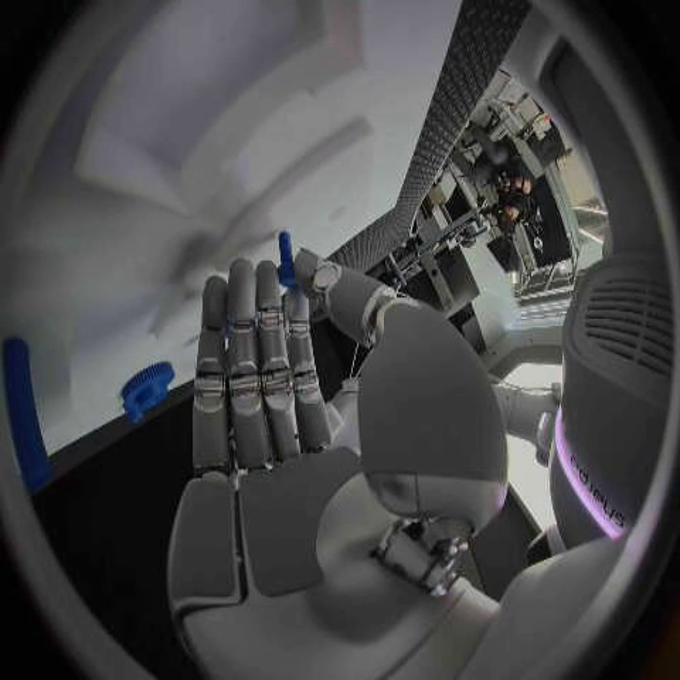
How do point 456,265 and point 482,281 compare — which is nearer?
point 456,265

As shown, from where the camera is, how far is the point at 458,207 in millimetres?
1111

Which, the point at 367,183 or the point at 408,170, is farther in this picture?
the point at 408,170

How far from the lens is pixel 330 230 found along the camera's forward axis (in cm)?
17.1

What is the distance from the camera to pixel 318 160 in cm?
8.2

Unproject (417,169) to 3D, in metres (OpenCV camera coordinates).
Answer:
(0.090, -0.149, 0.166)

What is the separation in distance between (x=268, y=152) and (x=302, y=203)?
0.150ft

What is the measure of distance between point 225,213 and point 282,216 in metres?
0.038

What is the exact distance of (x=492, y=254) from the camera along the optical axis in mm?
2161

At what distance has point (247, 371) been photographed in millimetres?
85

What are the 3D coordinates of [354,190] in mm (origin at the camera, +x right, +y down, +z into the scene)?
(15, -93, 131)

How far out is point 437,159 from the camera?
164 millimetres

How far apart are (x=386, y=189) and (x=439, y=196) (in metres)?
1.303

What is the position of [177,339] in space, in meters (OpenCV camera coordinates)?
(-0.143, 0.001, 0.137)

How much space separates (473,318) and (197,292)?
3.759 metres

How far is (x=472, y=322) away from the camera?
9.430 feet

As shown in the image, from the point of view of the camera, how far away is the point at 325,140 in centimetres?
7.3

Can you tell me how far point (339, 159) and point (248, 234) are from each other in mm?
63

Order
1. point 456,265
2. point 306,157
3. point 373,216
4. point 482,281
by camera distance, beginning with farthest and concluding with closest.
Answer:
1. point 482,281
2. point 456,265
3. point 373,216
4. point 306,157

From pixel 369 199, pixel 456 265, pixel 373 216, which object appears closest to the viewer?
pixel 369 199

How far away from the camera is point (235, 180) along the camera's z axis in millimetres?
63

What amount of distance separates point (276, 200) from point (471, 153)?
2906 millimetres

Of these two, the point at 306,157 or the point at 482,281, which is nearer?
the point at 306,157
